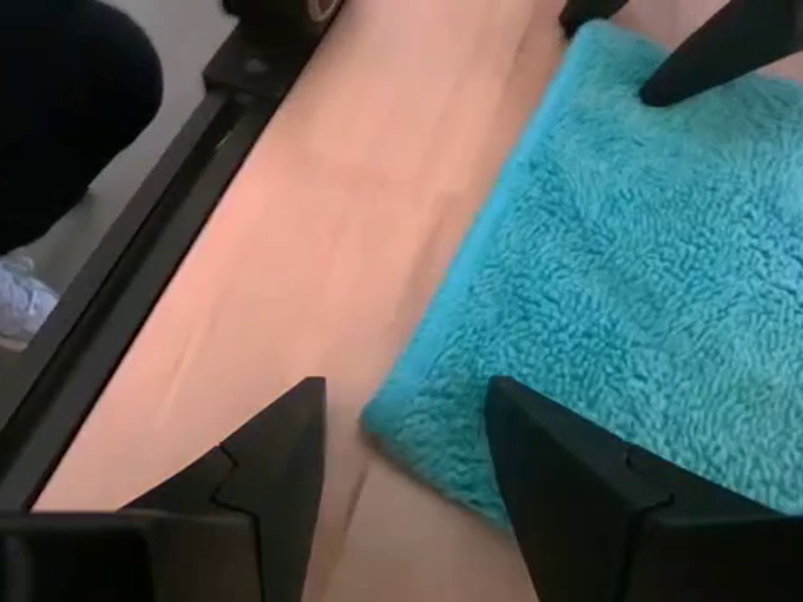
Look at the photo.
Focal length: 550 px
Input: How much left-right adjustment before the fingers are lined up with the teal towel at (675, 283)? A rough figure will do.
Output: I'd say 6 cm right.
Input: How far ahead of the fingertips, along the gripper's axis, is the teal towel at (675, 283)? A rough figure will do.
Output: The teal towel at (675, 283) is 3 cm ahead.
